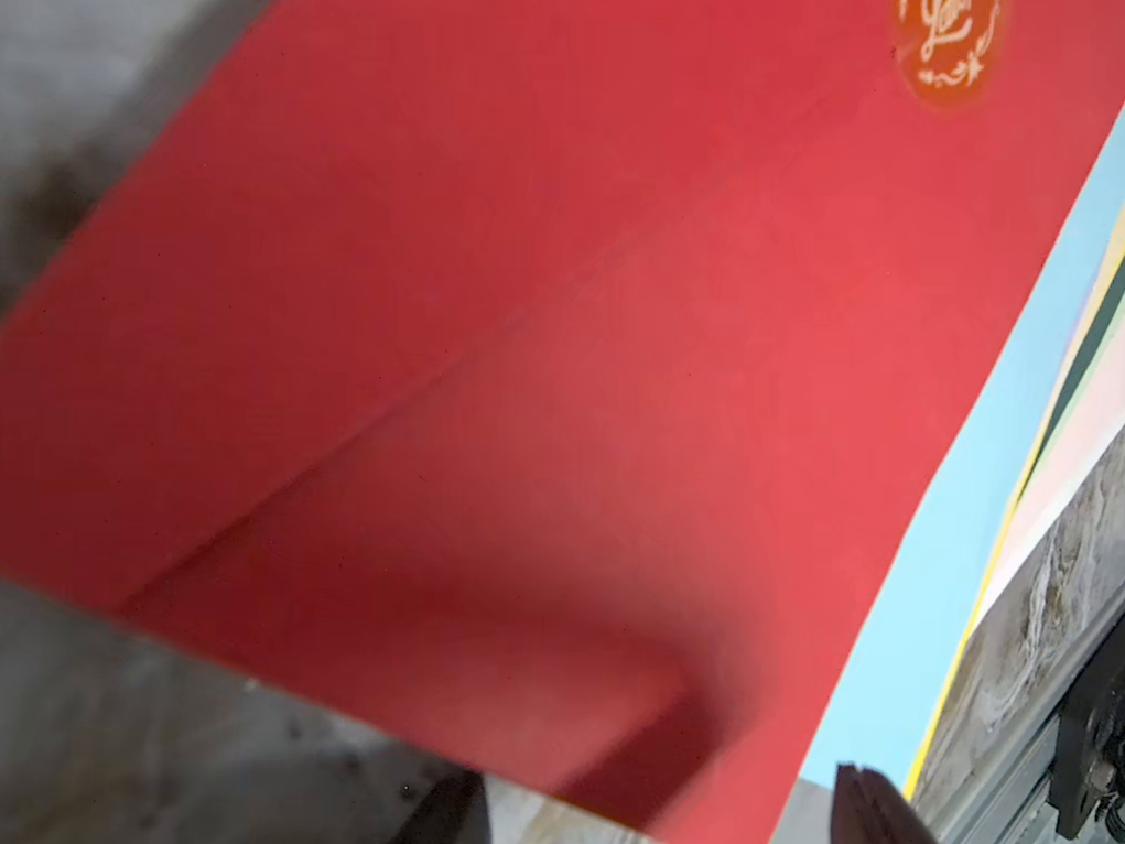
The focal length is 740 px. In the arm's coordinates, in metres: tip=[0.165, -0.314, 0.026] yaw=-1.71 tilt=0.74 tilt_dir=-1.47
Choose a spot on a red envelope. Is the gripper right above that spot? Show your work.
Red envelope: at (471, 402)
Spot straight below the gripper: (645, 796)
Error right in the picture ≈ -0.017 m
Error up in the picture ≈ 0.054 m
Picture right, in the arm's axes = (cos(yaw), sin(yaw)) = (cos(-1.71), sin(-1.71)) = (-0.139, -0.990)
Picture up, in the arm's axes = (-sin(yaw), cos(yaw)) = (0.990, -0.139)
Move = error right * picture right + error up * picture up = -0.017 * (-0.139, -0.990) + 0.054 * (0.990, -0.139) = (0.056, 0.009) m
Target = tip + move = (0.165, -0.314) + (0.056, 0.009) = (0.221, -0.305) m
Length of the move = sqrt(0.056^2 + 0.009^2) = 0.057 m
Lined up (within 0.02 m)? 0.057 >= 0.02, so no
